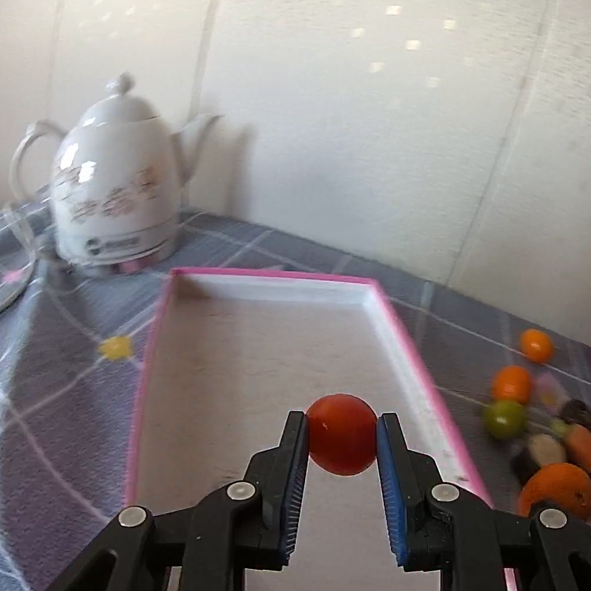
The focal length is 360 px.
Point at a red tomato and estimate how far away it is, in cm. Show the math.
Position in the image: (342, 422)
Endpoints: (341, 394), (341, 475)
Span in pixels = 475 - 394 = 81 px
Physical span ≈ 2.9 cm
Distance = focal length × physical span / span in pixels = 360 × 2.9 / 81 = 12.9 cm
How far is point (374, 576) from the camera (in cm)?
15.9
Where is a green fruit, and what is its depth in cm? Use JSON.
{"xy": [504, 417], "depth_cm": 24.6}
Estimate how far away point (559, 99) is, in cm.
28.2
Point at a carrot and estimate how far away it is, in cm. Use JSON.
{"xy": [585, 449], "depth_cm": 23.7}
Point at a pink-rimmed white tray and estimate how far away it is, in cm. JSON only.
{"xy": [244, 349], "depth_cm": 27.3}
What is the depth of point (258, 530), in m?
0.069
